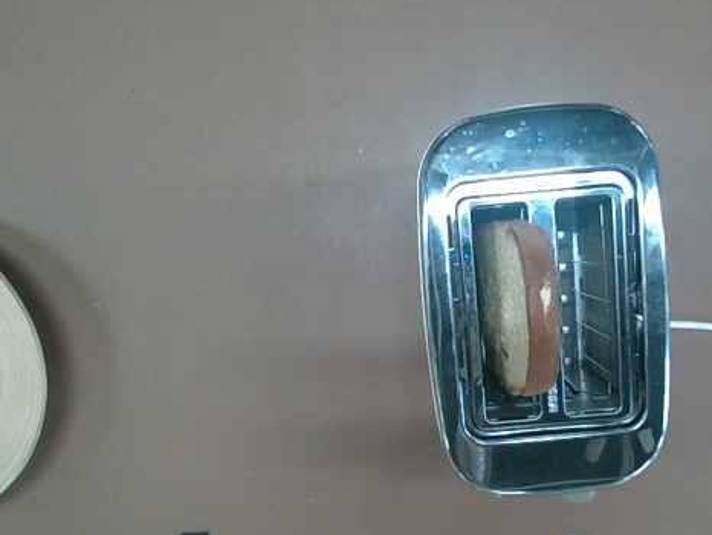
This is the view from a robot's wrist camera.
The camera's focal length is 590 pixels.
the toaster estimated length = 25 cm
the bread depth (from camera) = 33 cm
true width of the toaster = 15 cm
